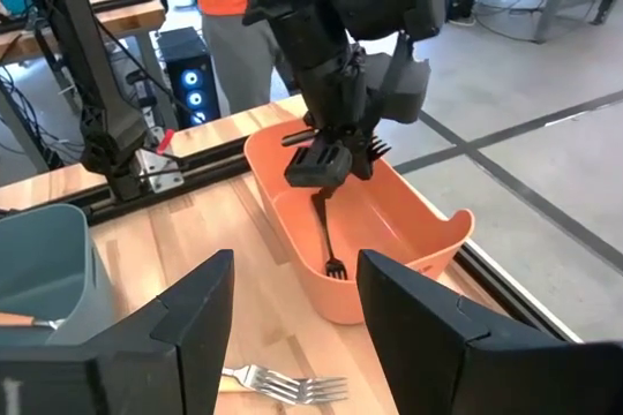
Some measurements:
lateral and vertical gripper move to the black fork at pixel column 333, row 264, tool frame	Right: 7.2 cm; down: 18.6 cm.
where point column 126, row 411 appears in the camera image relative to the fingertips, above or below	Below.
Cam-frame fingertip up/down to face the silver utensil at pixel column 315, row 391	Down.
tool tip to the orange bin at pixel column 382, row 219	45.0 cm.
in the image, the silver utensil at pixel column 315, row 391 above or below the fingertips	Below.
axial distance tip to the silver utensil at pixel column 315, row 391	19.6 cm.
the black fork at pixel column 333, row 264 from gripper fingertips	38.7 cm.
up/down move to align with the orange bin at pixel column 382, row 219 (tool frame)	Down: 15.1 cm.
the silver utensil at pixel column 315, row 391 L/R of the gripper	Right.
